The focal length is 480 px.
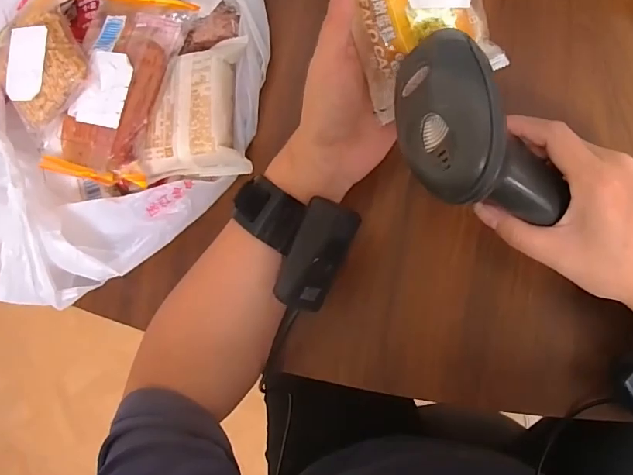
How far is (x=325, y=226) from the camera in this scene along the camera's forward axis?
283 mm

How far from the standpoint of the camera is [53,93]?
12.14 inches

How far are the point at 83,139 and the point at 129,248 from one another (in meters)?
0.093

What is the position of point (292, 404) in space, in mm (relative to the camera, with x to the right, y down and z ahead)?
(-28, 181, 496)

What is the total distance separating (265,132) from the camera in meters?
0.388

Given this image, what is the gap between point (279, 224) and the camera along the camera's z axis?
12.12 inches

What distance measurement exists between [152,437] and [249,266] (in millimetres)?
128

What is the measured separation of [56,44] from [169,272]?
0.681ft

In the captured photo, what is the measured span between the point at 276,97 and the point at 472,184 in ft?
0.718

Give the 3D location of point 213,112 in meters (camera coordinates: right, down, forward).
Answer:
(-0.079, -0.094, 0.351)

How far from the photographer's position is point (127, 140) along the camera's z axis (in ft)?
1.109

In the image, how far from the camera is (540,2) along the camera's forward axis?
340mm

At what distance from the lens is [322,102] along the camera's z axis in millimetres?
287

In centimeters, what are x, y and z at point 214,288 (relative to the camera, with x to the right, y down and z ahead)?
(-6.6, 3.3, 30.6)

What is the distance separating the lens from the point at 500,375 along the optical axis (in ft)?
1.021

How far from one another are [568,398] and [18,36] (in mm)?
496

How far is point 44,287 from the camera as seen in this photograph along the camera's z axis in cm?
32.6
